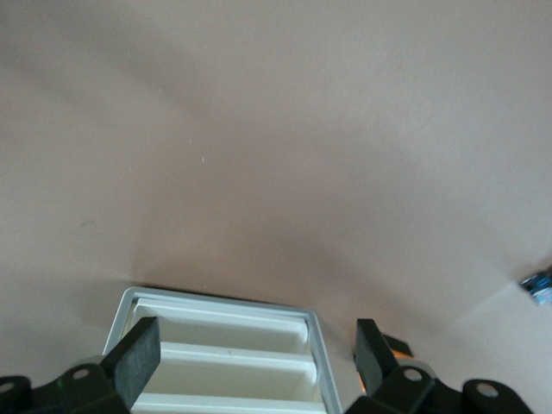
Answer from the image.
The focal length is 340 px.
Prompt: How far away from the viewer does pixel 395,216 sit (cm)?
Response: The camera is 45.2 centimeters from pixel 395,216.

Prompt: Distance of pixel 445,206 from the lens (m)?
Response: Close to 0.450 meters.

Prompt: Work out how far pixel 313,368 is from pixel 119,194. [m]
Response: I'd say 0.342 meters.

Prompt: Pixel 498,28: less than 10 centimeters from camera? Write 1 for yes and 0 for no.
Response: 0

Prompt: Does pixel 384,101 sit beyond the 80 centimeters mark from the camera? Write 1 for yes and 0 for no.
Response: 0

